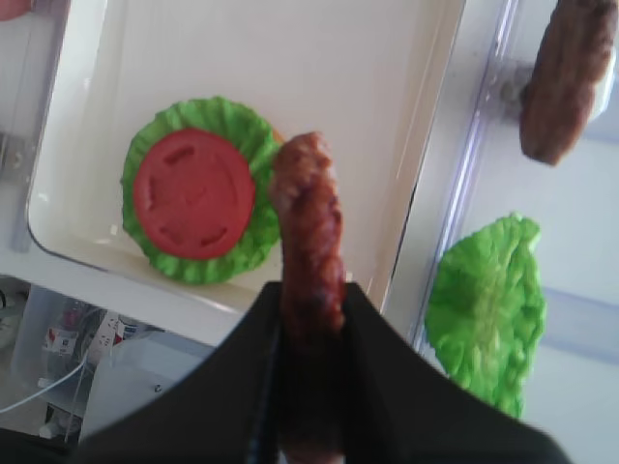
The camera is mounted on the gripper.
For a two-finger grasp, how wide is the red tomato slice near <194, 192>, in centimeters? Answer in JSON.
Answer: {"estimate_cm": 7.9}
